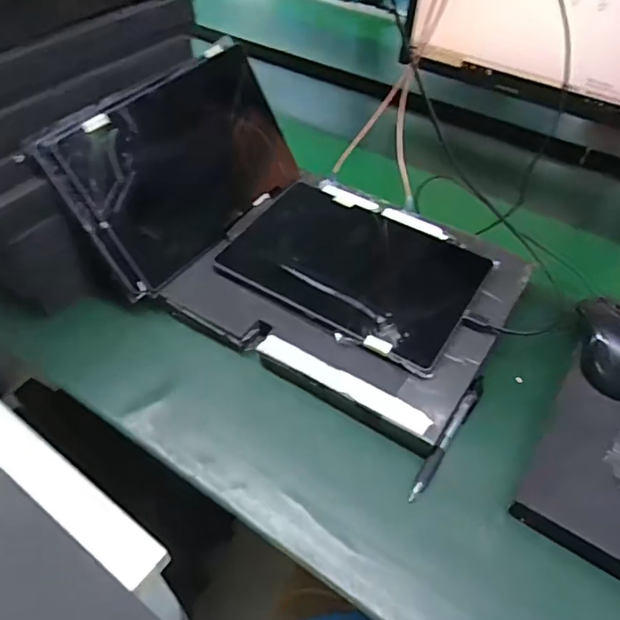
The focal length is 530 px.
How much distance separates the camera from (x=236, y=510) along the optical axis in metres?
0.432

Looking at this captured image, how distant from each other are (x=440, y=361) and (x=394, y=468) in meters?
0.107

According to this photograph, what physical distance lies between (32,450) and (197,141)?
388 millimetres

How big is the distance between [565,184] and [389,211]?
423 millimetres

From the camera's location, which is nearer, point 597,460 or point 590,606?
point 590,606

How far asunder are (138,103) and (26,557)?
1.447 feet

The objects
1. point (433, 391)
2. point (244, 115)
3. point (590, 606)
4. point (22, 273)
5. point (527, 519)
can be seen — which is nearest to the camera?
point (590, 606)

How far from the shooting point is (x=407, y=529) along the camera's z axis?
1.380ft

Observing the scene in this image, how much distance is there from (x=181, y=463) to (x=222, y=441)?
0.040 meters

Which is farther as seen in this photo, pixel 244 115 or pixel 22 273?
pixel 244 115

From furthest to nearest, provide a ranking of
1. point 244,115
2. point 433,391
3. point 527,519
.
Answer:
point 244,115 > point 433,391 > point 527,519

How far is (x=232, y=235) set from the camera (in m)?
0.587

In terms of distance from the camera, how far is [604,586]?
38.9 cm

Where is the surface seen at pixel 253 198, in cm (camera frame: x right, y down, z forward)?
(-6.6, -13.0, 61.5)

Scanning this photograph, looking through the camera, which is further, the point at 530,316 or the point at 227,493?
the point at 530,316

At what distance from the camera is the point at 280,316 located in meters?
0.530

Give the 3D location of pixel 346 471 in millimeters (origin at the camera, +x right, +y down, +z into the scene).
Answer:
(31, 140, 458)

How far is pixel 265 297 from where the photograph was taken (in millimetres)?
544

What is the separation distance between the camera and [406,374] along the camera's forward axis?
0.481m

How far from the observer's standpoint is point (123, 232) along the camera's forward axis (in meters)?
0.521

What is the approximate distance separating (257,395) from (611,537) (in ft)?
1.037

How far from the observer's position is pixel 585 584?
391 mm

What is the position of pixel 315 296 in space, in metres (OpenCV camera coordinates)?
(0.005, -0.014, 0.539)
